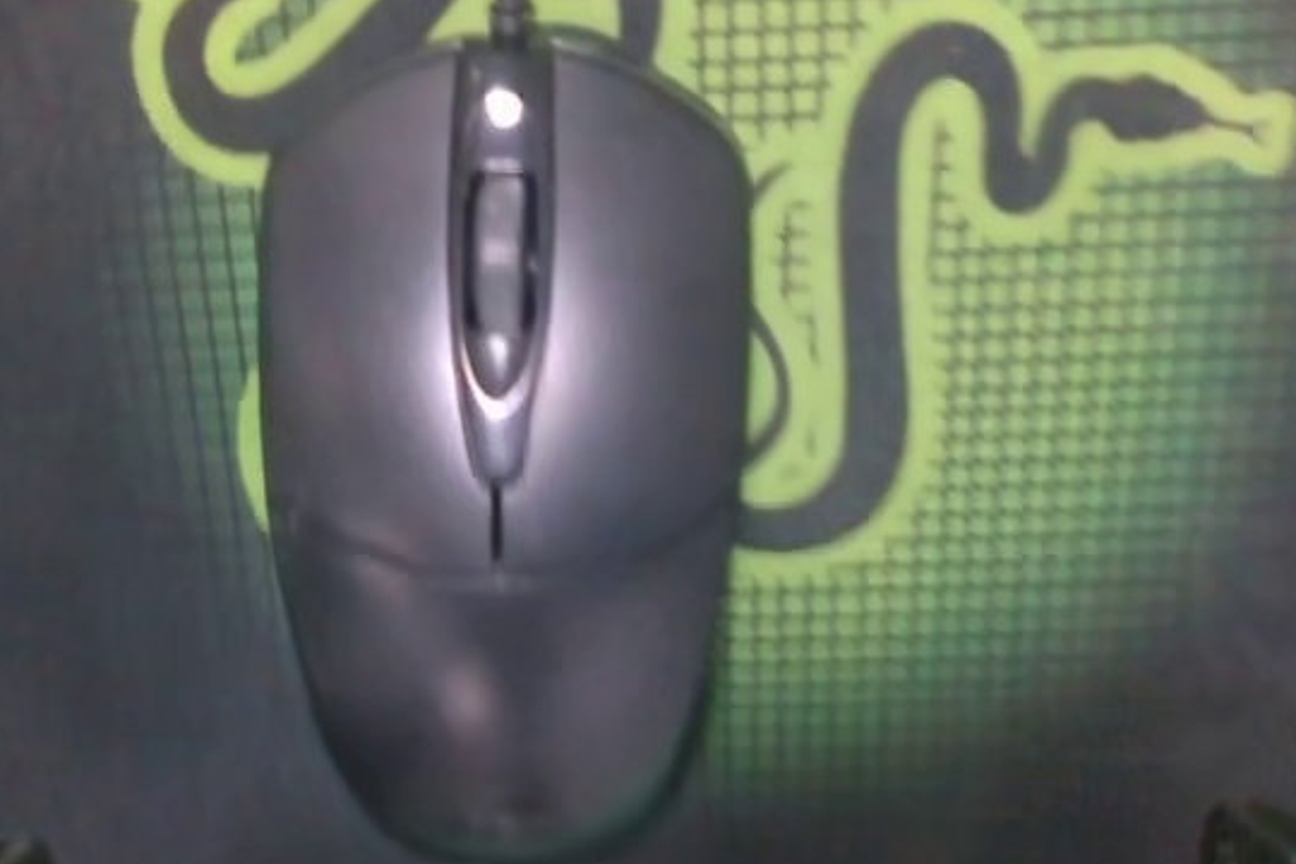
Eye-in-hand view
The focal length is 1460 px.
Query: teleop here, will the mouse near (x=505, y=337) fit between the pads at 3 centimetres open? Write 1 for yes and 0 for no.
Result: 0
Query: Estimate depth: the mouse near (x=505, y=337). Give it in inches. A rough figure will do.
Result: 6
